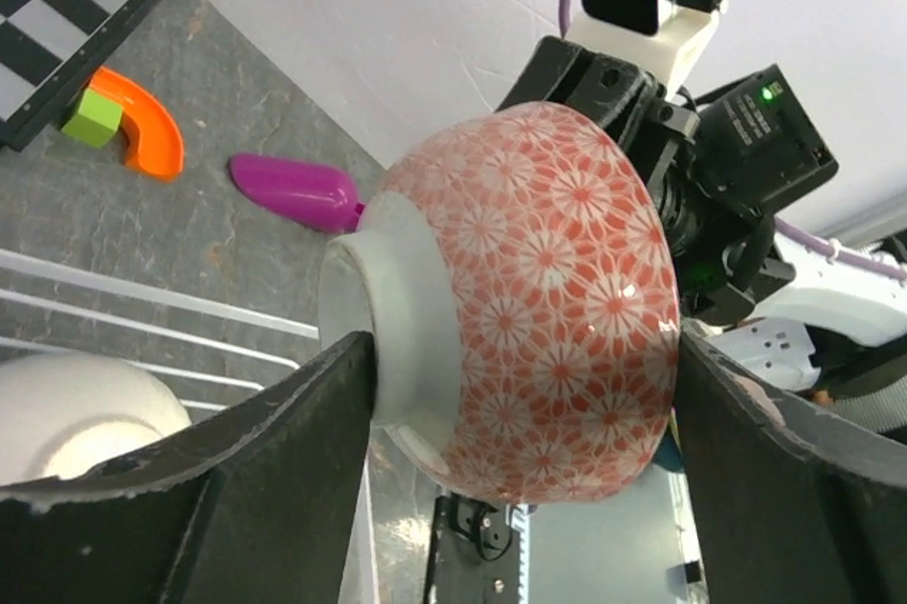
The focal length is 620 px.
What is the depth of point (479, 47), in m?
0.665
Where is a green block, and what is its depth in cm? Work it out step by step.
Position in the image: (90, 126)
Edges: (83, 141), (106, 97)
Span in pixels = √((106 − 83)² + (141 − 97)²) = 50 px
Actual span ≈ 3.4 cm
Depth = focal length × actual span ÷ span in pixels = 620 × 3.4 ÷ 50 = 42.2 cm
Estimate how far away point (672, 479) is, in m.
1.019
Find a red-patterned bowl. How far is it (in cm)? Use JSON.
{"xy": [497, 272], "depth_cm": 12.8}
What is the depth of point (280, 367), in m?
0.472
